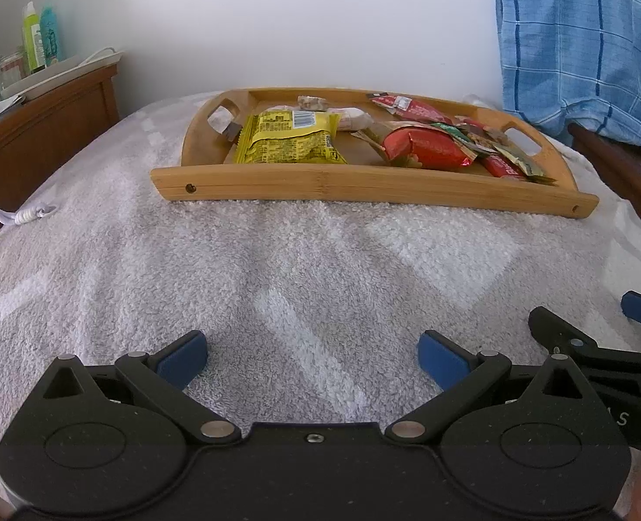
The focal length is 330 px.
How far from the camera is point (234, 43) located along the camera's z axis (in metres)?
0.545

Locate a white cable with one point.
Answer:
(29, 214)

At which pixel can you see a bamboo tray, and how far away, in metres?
(360, 186), 0.219 metres

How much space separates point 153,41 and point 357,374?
0.749 m

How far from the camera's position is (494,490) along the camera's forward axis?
3.9cm

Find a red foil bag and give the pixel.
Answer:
[423, 149]

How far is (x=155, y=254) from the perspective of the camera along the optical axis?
190 mm

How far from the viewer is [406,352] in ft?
0.498

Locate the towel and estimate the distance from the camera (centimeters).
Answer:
(273, 277), 18.2 centimeters

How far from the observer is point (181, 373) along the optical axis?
0.370 feet

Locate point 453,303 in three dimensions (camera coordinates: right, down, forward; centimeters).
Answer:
(7.5, 2.4, 17.1)

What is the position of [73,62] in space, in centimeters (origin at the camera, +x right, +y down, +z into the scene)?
(-46.9, -37.6, 39.3)

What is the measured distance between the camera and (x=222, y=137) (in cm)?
27.1

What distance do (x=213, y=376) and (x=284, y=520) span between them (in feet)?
0.366

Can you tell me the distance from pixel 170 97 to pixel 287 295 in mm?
666

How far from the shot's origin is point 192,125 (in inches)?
9.80

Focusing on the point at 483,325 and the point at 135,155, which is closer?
the point at 483,325

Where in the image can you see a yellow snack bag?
[289,138]

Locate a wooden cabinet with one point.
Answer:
(42, 125)

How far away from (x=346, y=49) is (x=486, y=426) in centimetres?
68.8

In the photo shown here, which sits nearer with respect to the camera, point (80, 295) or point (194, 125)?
point (80, 295)

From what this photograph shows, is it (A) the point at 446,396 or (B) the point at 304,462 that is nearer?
(B) the point at 304,462

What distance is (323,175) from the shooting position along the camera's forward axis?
212mm
